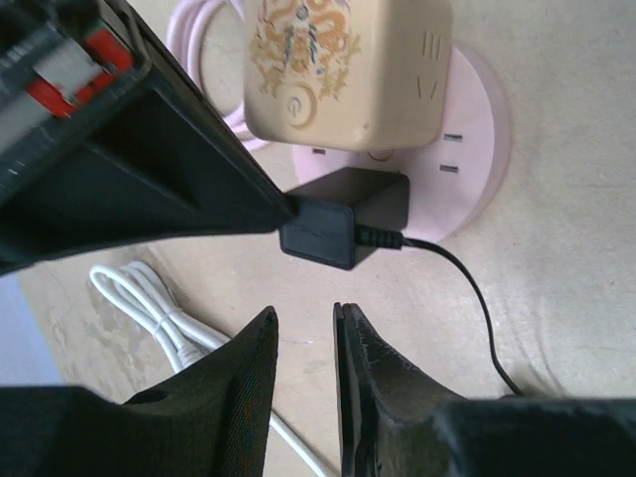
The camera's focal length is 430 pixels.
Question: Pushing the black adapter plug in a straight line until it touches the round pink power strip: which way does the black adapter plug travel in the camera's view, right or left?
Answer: right

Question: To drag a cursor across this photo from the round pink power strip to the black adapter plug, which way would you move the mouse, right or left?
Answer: left

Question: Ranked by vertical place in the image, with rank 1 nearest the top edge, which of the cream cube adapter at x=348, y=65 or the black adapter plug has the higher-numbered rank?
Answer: the black adapter plug

